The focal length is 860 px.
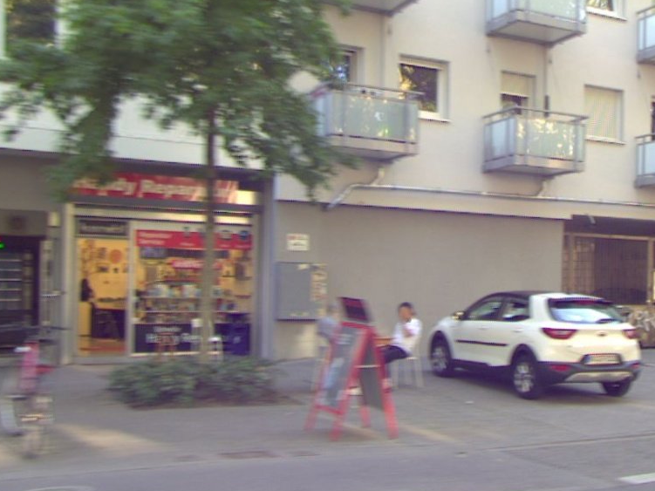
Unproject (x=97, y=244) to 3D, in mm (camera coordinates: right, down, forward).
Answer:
(-5848, 5, 22869)

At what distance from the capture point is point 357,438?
8.47 m

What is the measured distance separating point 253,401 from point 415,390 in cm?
242

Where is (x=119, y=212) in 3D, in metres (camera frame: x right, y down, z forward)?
(-3.73, -0.56, 16.17)

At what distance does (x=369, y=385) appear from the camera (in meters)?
9.00

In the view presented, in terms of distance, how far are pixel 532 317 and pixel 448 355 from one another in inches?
91.7

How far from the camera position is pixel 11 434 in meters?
8.02

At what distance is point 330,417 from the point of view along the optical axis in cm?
951

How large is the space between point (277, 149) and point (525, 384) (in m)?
4.61

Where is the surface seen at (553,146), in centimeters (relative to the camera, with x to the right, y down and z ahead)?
(462, -193, 1723)

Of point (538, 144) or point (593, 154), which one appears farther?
point (593, 154)

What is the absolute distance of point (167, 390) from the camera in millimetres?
10752

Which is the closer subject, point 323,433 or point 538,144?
point 323,433

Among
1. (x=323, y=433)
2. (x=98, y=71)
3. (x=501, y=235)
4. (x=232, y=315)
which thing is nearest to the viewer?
(x=323, y=433)

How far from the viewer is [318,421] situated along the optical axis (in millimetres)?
9088

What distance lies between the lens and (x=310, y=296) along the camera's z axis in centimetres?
1624

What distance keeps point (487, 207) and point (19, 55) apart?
420 inches

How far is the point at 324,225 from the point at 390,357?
4618mm

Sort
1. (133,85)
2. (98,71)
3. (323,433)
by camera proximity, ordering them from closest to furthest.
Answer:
(323,433) < (133,85) < (98,71)

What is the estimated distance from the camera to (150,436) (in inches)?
319

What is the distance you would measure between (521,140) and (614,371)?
20.9 ft

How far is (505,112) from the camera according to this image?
16900mm

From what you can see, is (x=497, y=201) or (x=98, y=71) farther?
(x=497, y=201)
